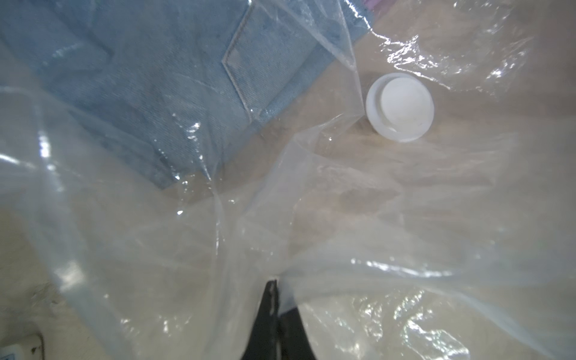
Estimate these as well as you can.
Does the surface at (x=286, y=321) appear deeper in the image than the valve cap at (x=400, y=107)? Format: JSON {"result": false}
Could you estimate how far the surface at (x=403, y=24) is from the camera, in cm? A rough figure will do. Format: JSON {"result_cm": 20}
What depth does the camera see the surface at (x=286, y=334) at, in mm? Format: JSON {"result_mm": 69}
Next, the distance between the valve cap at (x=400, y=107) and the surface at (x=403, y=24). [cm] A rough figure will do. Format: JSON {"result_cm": 9}
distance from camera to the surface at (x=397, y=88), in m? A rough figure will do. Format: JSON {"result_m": 0.17}
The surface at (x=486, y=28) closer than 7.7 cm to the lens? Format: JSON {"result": false}
